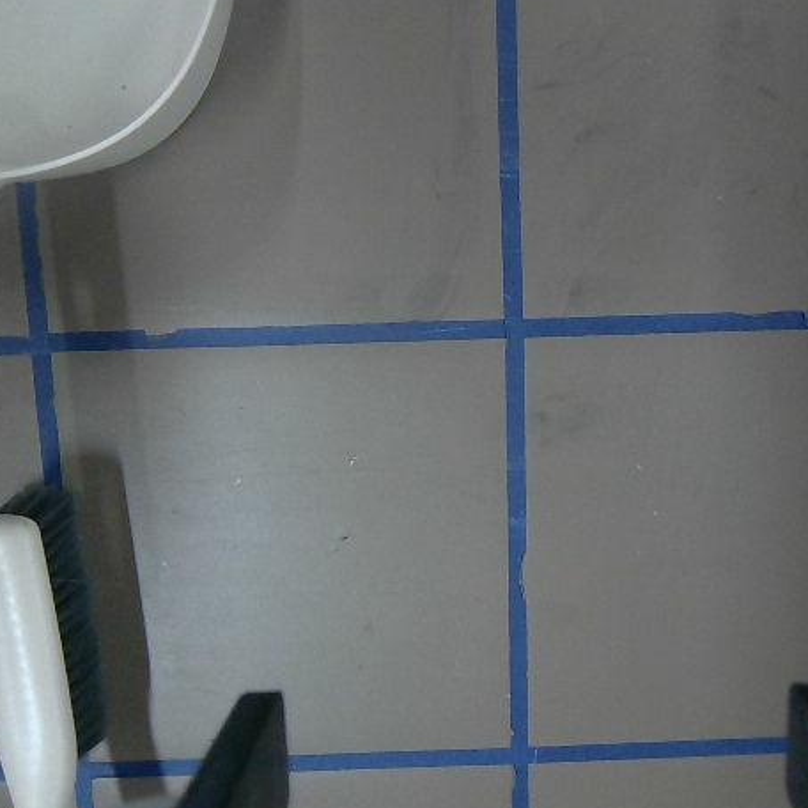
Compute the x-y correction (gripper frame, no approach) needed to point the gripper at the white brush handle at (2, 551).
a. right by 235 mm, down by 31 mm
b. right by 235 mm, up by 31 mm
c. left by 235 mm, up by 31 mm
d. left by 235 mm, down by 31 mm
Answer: d
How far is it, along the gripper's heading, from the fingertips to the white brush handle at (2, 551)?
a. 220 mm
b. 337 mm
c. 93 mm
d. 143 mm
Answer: a
